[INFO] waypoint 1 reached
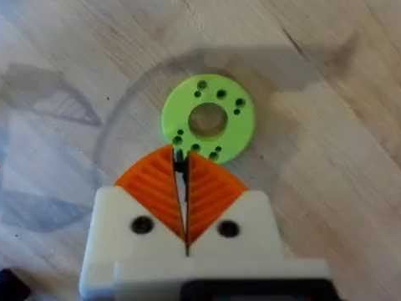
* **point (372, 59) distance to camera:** 294 mm
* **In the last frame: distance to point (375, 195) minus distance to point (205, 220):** 177 mm
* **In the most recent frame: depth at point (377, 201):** 335 mm
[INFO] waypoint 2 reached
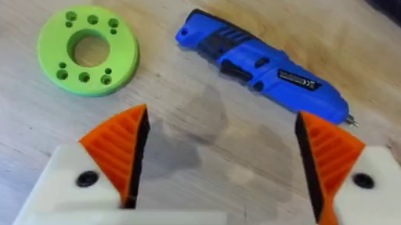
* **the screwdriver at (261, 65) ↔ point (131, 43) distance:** 133 mm
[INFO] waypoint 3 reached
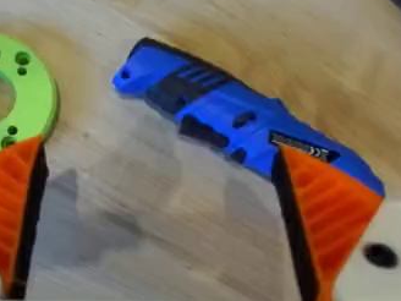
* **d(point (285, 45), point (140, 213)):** 177 mm
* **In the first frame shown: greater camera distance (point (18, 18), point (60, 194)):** point (60, 194)
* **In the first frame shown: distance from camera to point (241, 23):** 283 mm
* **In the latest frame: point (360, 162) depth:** 317 mm
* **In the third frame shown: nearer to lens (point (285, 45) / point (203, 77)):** point (203, 77)
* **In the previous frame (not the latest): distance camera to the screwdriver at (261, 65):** 285 mm
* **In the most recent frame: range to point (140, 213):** 311 mm
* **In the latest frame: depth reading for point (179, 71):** 294 mm
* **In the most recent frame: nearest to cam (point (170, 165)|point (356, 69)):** point (170, 165)
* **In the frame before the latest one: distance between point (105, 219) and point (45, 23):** 259 mm
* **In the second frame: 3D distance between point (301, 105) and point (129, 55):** 184 mm
